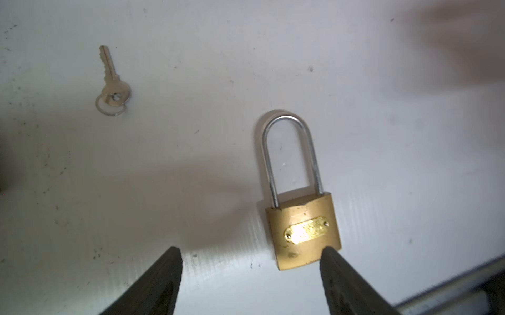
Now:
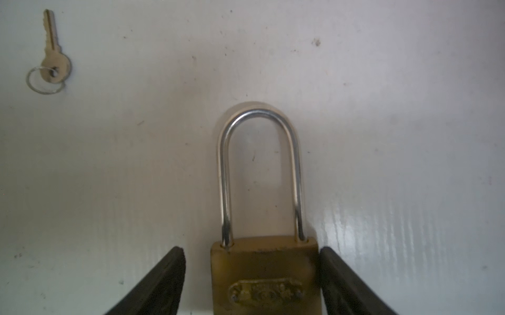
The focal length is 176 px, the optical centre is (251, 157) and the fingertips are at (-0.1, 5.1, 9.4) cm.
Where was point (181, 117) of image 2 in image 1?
[228, 125]
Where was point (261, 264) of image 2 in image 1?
[302, 212]
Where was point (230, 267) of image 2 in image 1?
[283, 218]
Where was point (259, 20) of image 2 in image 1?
[273, 55]
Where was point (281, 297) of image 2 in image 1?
[317, 230]
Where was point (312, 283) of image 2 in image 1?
[331, 217]
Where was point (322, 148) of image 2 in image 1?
[323, 136]
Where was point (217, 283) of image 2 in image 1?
[276, 232]
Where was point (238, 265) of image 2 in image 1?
[288, 216]
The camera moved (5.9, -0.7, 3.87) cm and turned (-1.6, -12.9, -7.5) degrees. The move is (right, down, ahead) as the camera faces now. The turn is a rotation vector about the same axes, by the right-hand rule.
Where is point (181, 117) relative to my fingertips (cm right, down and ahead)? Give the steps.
Match in image 1: (228, 125)
Lens distortion: small
With the camera's turn undone = (228, 125) rotated by (1.6, 12.9, 7.5) degrees = (272, 120)
Disparity in x = 272 - 181 = 91 px
Pixels from centre = 272 - 251 = 21 px
Depth = (focal length · move right - pixels from centre · move ahead) / disparity = (176 · 5.9 - 21 · 3.87) / 91 = (1038.4 - 81.27) / 91 = 957.13 / 91 = 10.5 cm
Right of the camera ≈ -4.2 cm
Down from the camera ≈ -2.2 cm
From the fingertips = (right, down, depth) - fingertips = (-4.2, -2.2, 10.5) - (-0.1, 5.1, 9.4) = (-4.1, -7.3, 1.1) cm
Between the fingers? no
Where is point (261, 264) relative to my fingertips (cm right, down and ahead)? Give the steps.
Match in image 1: (302, 212)
Lens distortion: small
With the camera's turn undone = (302, 212) rotated by (1.6, 12.9, 7.5) degrees = (340, 221)
Disparity in x = 340 - 261 = 79 px
Pixels from centre = 340 - 251 = 89 px
Depth = (focal length · move right - pixels from centre · move ahead) / disparity = (176 · 5.9 - 89 · 3.87) / 79 = (1038.4 - 344.43) / 79 = 693.97 / 79 = 8.8 cm
Right of the camera ≈ 0.5 cm
Down from the camera ≈ 5.0 cm
From the fingertips = (right, down, depth) - fingertips = (0.5, 5.0, 8.8) - (-0.1, 5.1, 9.4) = (0.6, -0.1, -0.6) cm
Between the fingers? yes
